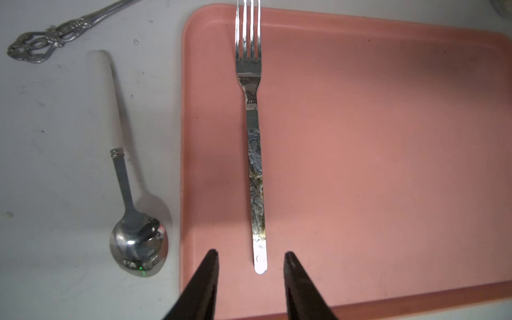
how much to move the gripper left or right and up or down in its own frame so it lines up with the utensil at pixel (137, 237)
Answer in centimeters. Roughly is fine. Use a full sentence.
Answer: The gripper should go 9 centimeters to the left and 3 centimeters down.
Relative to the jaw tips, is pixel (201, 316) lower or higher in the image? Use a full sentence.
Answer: In the image, pixel (201, 316) appears lower than the jaw tips.
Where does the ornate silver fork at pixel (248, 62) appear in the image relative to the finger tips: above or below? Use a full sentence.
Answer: The ornate silver fork at pixel (248, 62) appears above the finger tips in the image.
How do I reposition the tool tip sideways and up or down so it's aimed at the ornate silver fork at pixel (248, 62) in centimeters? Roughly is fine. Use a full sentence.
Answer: Move 0 centimeters to the left and 9 centimeters up to align with the ornate silver fork at pixel (248, 62).
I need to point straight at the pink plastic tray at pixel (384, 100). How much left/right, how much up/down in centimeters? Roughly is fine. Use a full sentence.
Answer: 14 centimeters to the right and 5 centimeters up should do it.
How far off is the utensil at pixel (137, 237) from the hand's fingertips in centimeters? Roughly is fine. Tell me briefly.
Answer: 10 centimeters, roughly.
